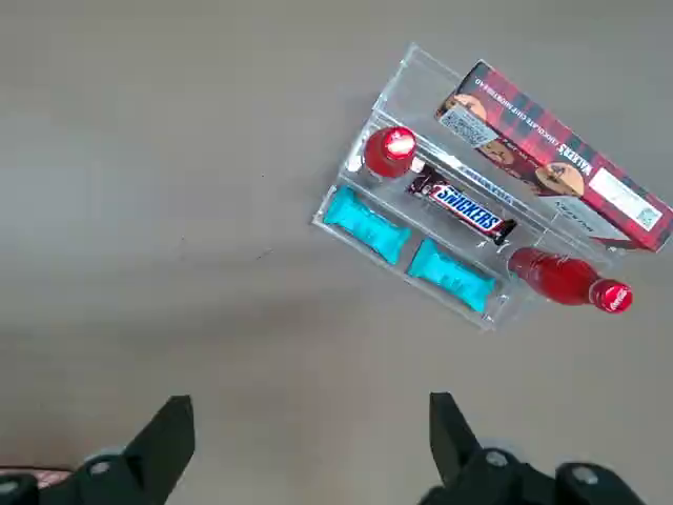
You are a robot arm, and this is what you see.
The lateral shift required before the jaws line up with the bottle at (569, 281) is 24.1 centimeters right.
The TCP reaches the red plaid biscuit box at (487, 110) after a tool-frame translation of 14.0 centimeters right, 15.7 centimeters up and 22.4 centimeters forward.
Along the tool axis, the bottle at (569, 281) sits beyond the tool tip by 25.4 centimeters.
